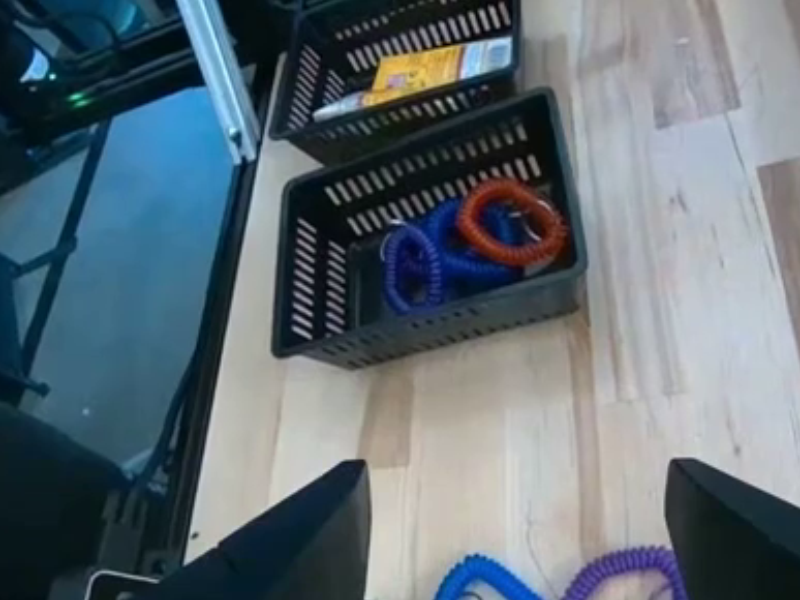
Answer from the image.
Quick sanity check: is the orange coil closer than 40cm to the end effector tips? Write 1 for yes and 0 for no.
1
